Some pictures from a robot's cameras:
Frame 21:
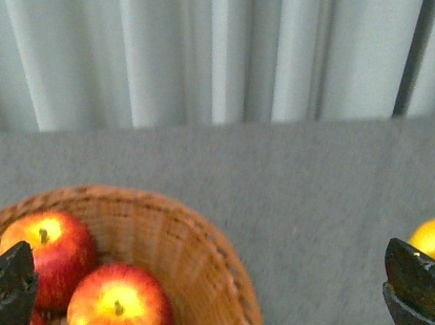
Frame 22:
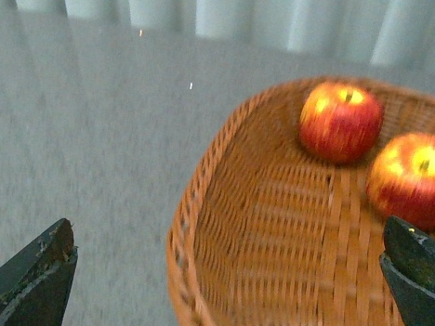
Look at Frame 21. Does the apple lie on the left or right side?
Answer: left
